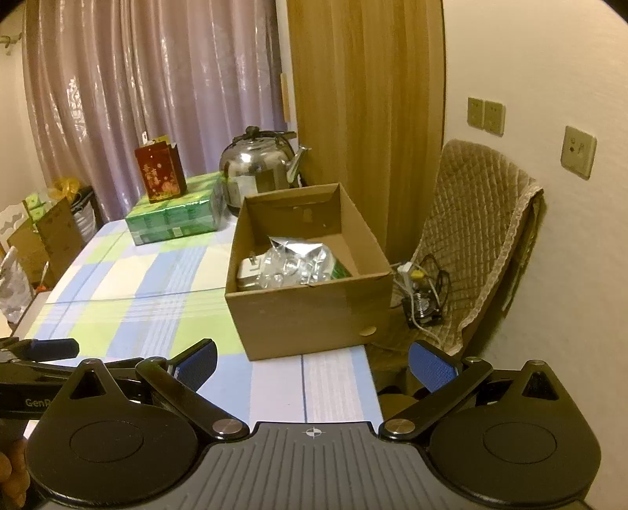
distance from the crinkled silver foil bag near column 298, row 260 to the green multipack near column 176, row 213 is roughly 437 mm
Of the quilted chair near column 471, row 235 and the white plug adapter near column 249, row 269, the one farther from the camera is the quilted chair.
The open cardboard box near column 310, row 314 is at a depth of 372 mm.
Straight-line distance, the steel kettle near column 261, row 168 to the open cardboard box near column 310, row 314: 510 mm.
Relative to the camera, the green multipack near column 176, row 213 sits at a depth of 703 mm.
